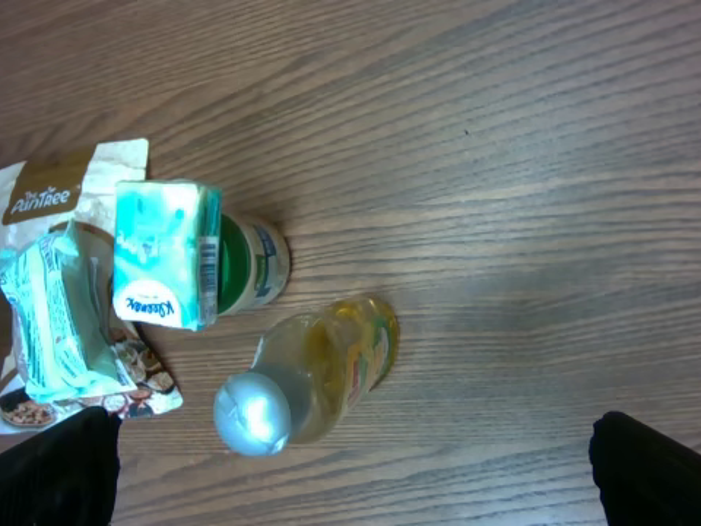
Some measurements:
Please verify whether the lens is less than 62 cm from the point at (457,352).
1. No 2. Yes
2. Yes

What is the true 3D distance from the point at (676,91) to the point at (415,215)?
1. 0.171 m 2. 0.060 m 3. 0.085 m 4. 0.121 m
1. 0.171 m

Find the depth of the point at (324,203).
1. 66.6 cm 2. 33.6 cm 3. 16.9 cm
2. 33.6 cm

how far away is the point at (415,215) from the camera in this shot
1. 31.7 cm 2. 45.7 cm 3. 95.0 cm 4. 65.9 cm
1. 31.7 cm

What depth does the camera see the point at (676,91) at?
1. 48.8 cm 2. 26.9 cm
2. 26.9 cm

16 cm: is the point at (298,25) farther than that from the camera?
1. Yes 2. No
1. Yes

